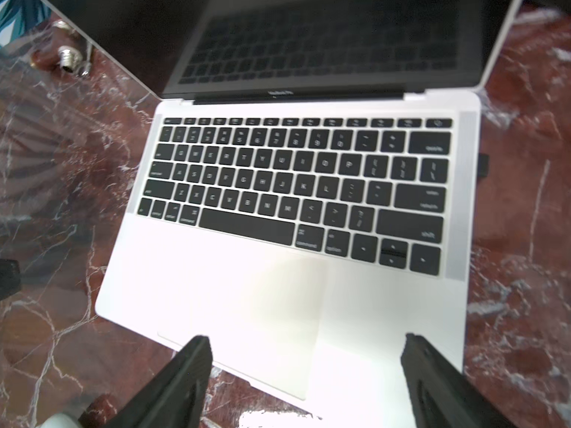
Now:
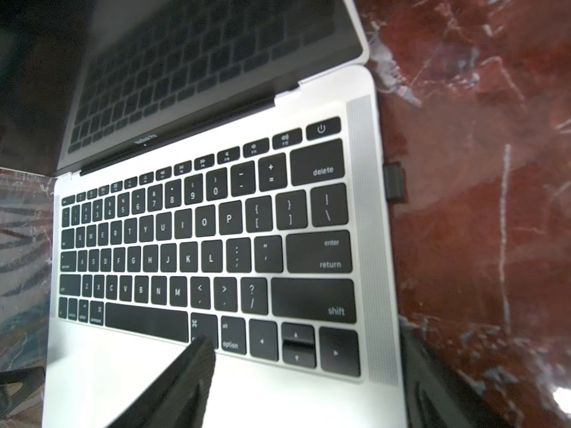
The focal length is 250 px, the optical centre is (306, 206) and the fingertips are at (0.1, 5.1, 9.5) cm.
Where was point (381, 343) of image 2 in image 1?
[457, 257]
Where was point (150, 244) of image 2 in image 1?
[265, 170]
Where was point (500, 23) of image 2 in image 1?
[555, 95]
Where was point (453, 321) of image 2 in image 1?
[497, 252]
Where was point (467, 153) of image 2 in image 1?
[524, 160]
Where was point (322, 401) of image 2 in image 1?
[406, 289]
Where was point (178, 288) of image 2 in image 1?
[289, 206]
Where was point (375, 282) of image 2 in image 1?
[459, 221]
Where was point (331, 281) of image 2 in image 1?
[427, 216]
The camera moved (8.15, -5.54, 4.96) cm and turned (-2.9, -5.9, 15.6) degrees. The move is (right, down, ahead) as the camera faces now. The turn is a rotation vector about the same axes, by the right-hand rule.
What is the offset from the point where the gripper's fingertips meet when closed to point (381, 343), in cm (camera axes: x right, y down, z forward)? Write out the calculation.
Same point in image 1: (457, 257)
Lens distortion: small
Without the rotation = (457, 257) rotated by (2.9, 5.9, -15.6) degrees = (501, 198)
Shift in y = 198 - 343 = -145 px
Pixels from centre = 198 - 206 = -8 px
Depth = (focal length * move down - pixels from centre * move ahead) / shift = (250 * (-5.54) - (-8) * 4.96) / (-145) = (-1385 - (-39.68)) / (-145) = -1345.32 / (-145) = 9.3 cm
Right of the camera ≈ 2.8 cm
Down from the camera ≈ 4.7 cm
Offset = (right, down, depth) - fingertips = (2.8, 4.7, 9.3) - (0.1, 5.1, 9.5) = (2.7, -0.4, -0.2) cm
Would closing now pinch that exact spot? maybe
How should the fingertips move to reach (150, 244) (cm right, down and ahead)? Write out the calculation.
Same point in image 1: (265, 170)
Lens distortion: small
Without the rotation = (265, 170) rotated by (2.9, 5.9, -15.6) degrees = (281, 167)
Shift in x = 281 - 150 = 131 px
Pixels from centre = 281 - 306 = -25 px
Depth = (focal length * move right - pixels from centre * move ahead) / shift = (250 * 8.15 - (-25) * 4.96) / 131 = (2037.5 - (-124)) / 131 = 2161.5 / 131 = 16.5 cm
Right of the camera ≈ -10.3 cm
Down from the camera ≈ 2.3 cm
Offset = (right, down, depth) - fingertips = (-10.3, 2.3, 16.5) - (0.1, 5.1, 9.5) = (-10.4, -2.8, 7.0) cm
Would closing now pinch that exact spot? no
